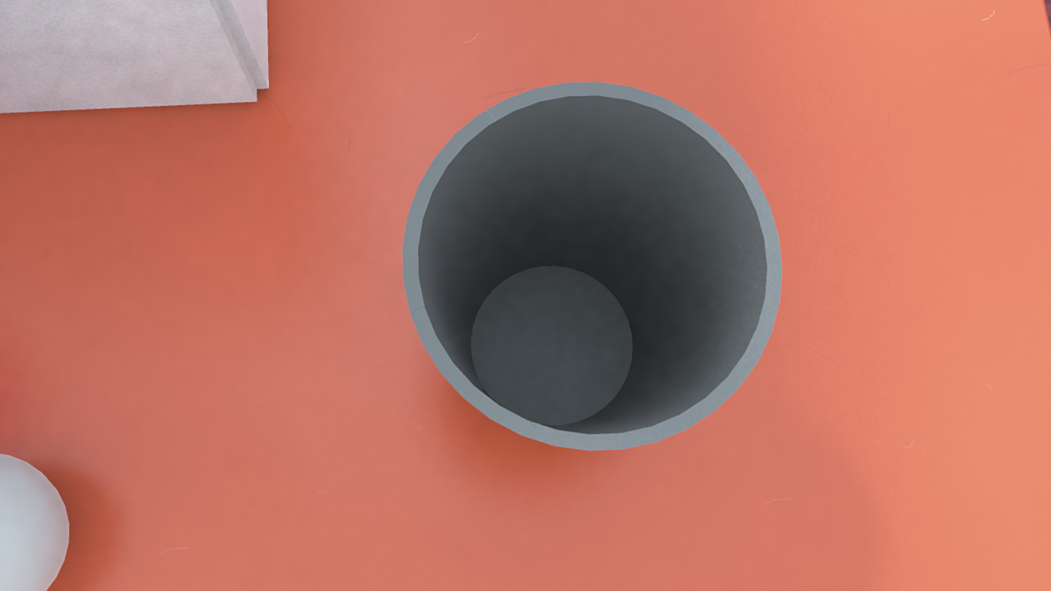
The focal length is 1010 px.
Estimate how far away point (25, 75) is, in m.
0.271
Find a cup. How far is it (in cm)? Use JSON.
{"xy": [591, 265], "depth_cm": 28.3}
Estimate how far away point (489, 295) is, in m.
0.287
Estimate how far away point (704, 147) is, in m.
0.205
